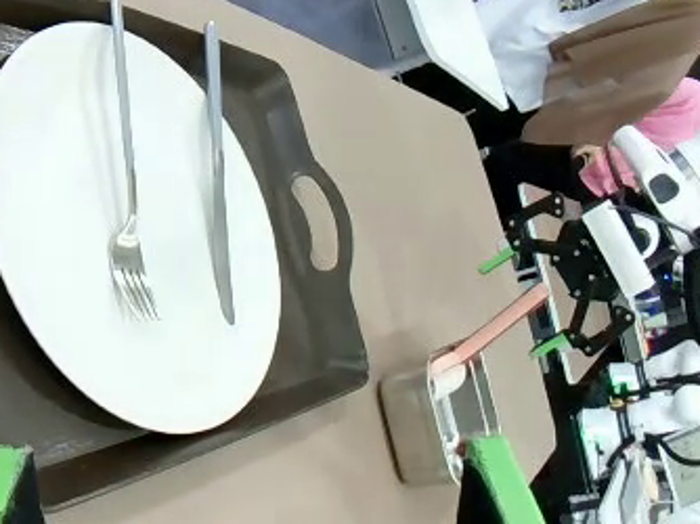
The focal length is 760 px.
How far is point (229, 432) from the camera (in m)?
0.463
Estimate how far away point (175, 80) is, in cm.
51.3
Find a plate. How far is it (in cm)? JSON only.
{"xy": [61, 219], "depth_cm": 40.1}
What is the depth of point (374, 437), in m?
0.656
